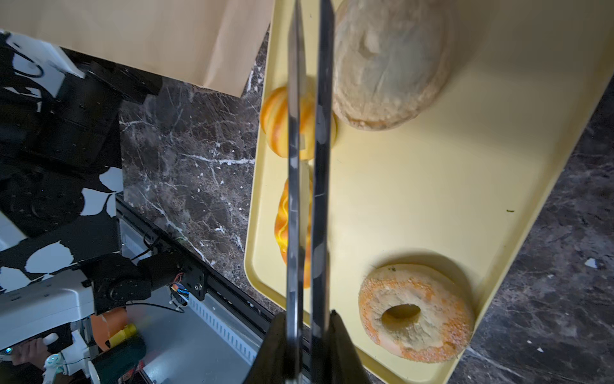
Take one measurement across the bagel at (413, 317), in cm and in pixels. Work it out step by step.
Actual size ≈ 8.1 cm
Edges: (401, 356), (430, 268)
Apparent size = sqrt((430 - 401)^2 + (356 - 268)^2) = 93 px
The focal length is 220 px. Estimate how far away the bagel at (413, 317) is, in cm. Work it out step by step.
Depth = focal length * actual size / apparent size = 220 * 8.1 / 93 = 19.2 cm
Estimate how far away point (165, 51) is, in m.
0.211
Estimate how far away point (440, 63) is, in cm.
14.4
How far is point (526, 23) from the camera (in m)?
0.151
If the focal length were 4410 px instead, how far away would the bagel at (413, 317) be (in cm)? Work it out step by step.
Depth = focal length * actual size / apparent size = 4410 * 8.1 / 93 = 384.1 cm
